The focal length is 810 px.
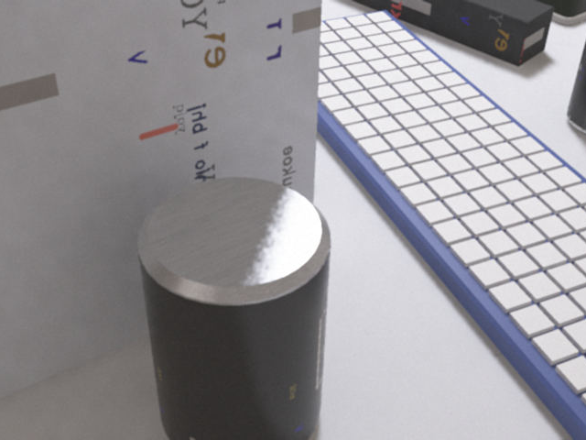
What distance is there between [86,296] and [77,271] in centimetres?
1.6

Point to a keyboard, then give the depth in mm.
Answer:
(520,237), 454 mm

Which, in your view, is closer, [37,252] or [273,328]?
[273,328]

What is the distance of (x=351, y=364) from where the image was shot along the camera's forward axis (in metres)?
0.40

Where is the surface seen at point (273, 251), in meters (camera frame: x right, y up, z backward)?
(-0.007, -0.012, -0.300)

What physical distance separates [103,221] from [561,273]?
0.24 m

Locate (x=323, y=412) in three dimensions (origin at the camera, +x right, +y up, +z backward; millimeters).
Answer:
(14, -90, -378)

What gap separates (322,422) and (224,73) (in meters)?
0.16

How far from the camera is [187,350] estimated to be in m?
0.30

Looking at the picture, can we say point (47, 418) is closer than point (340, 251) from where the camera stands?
Yes

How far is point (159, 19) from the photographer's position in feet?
1.05

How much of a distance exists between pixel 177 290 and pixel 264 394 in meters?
0.06

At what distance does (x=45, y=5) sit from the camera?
291 mm

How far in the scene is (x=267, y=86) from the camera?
368mm

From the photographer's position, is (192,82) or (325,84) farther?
(325,84)

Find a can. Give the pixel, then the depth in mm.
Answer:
(236,310), 286 mm

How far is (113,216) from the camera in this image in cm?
36.0

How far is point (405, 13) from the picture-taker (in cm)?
70.4

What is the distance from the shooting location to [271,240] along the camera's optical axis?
304 mm
